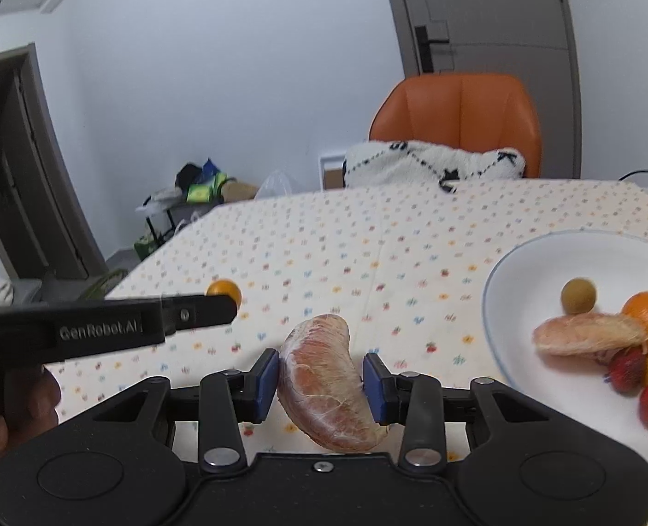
For this image, determine the depth of the peeled pomelo segment near [329, 381]. Report lengths in centimetres. 12.0 cm
For this image, determine the depth of the bowl near [525, 266]. Report lengths in centimetres. 21.2 cm
For this image, determine the depth of point [352, 413]. Report lengths in centimetres. 11.3 cm
For this image, determine the depth of point [164, 262]. Report lengths in centimetres. 42.8 cm
For this image, determine the depth of point [149, 78]. Report lengths in centimetres. 170.7 cm
For this image, determine the depth of point [139, 190]. Report lengths in centimetres. 216.6 cm
